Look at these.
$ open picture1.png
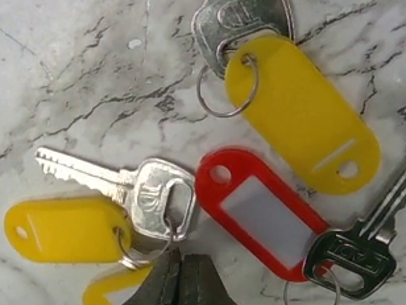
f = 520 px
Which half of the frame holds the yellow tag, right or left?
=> right
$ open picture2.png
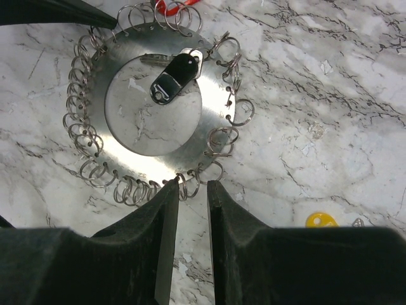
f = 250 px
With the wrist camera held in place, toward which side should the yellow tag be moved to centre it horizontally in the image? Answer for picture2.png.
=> left
